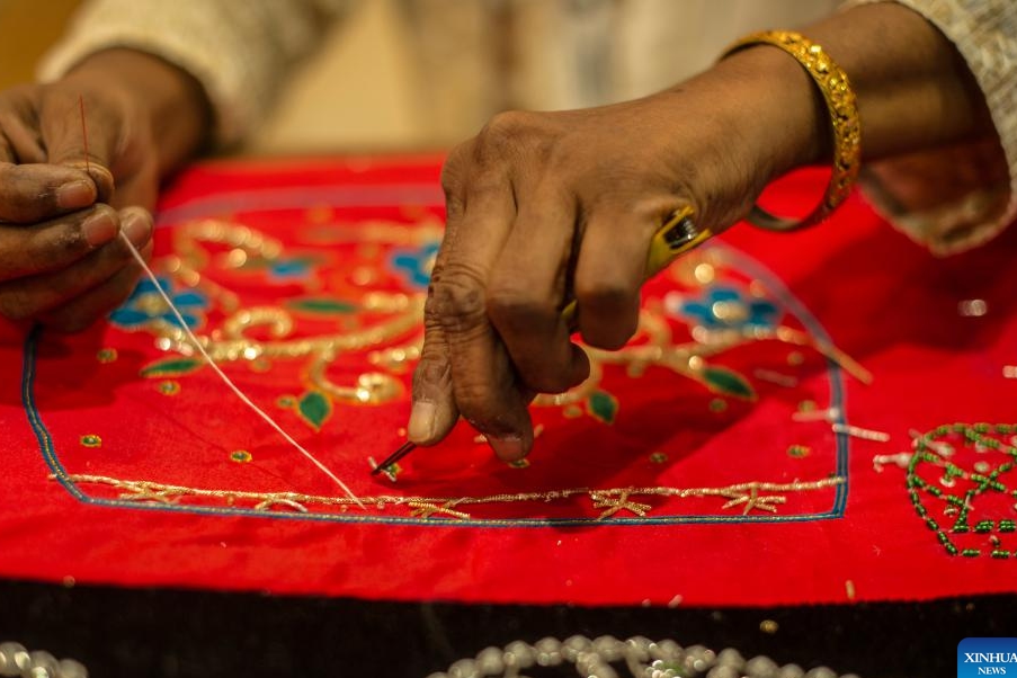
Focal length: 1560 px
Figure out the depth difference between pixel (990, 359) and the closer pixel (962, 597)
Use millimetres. 119
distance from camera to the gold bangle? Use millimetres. 548
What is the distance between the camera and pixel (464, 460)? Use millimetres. 533
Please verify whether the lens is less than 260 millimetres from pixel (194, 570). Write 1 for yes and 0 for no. 0
